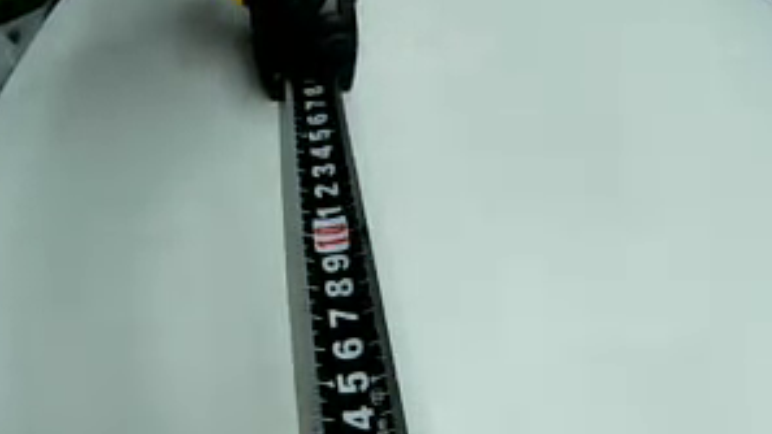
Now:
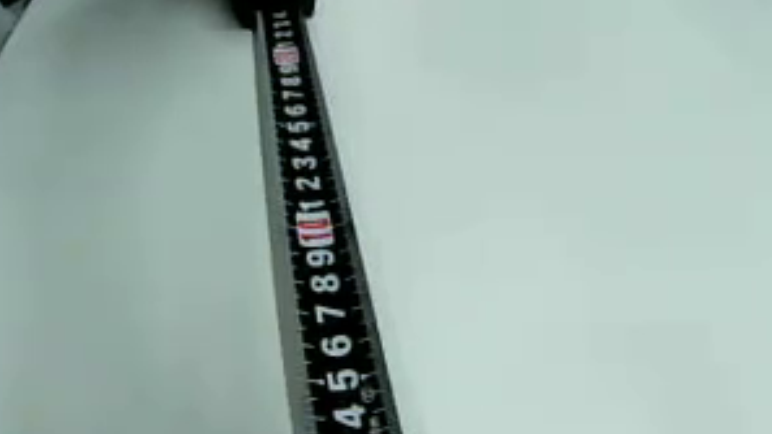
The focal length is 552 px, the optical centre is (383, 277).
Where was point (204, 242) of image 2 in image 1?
[219, 383]
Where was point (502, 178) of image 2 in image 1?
[568, 321]
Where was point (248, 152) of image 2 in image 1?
[272, 265]
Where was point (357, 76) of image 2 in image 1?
[401, 172]
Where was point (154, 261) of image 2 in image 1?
[161, 399]
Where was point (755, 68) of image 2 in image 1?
out of view
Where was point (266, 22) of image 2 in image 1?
[297, 92]
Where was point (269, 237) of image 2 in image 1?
[295, 385]
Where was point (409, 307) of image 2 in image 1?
out of view
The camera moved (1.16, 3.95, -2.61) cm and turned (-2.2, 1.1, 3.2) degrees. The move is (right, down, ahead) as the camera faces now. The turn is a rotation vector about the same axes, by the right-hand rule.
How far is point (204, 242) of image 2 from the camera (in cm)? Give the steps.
In image 1: (219, 383)
Lens distortion: small
With the camera's turn undone = (219, 383) rotated by (2.2, -1.1, -3.2) degrees = (214, 371)
Shift in y = 371 − 242 = 129 px
Pixels from centre = 371 − 277 = 94 px
Depth = (focal length × move down − pixels from centre × move ahead) ÷ shift = (552 × 3.95 − 94 × (-2.61)) ÷ 129 = (2180.4 − (-245.34)) ÷ 129 = 2425.74 ÷ 129 = 18.8 cm
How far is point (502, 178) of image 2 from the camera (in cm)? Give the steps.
In image 1: (568, 321)
Lens distortion: small
With the camera's turn undone = (568, 321) rotated by (2.2, -1.1, -3.2) degrees = (557, 290)
Shift in y = 290 − 178 = 112 px
Pixels from centre = 290 − 277 = 13 px
Depth = (focal length × move down − pixels from centre × move ahead) ÷ shift = (552 × 3.95 − 13 × (-2.61)) ÷ 112 = (2180.4 − (-33.93)) ÷ 112 = 2214.33 ÷ 112 = 19.8 cm
